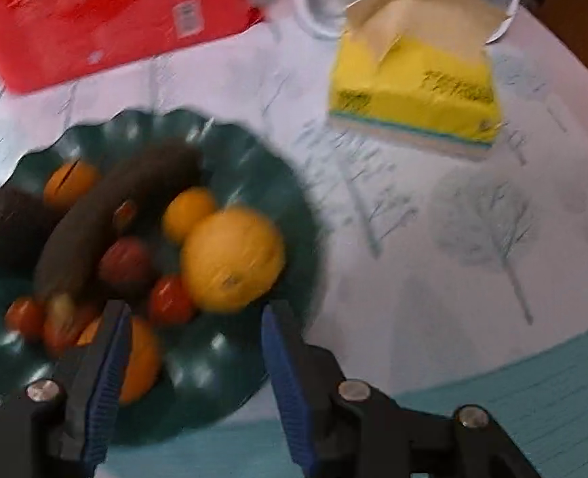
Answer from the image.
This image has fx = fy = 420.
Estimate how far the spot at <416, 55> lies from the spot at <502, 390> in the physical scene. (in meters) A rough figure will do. ~0.23 m
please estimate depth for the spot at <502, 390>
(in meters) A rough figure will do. ~0.22 m
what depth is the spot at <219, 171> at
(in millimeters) ~276 mm
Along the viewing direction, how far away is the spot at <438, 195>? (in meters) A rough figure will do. ~0.29 m
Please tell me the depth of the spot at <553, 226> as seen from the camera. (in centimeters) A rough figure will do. ~28 cm
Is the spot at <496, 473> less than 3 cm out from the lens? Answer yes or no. no
